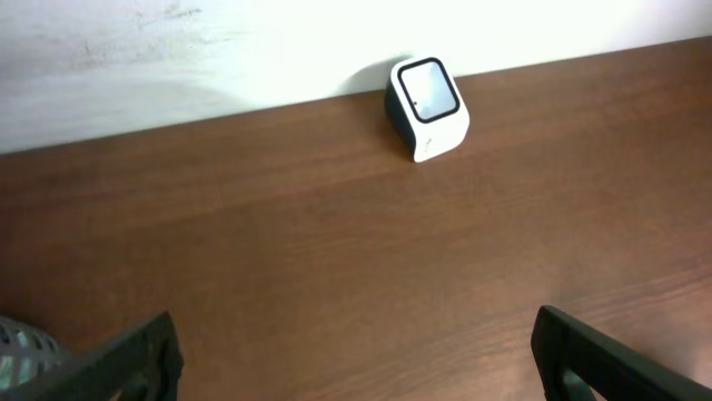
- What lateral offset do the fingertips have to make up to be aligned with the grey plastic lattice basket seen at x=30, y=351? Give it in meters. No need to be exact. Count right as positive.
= -0.29
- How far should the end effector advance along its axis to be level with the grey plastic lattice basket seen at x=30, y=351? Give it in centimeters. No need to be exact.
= 16
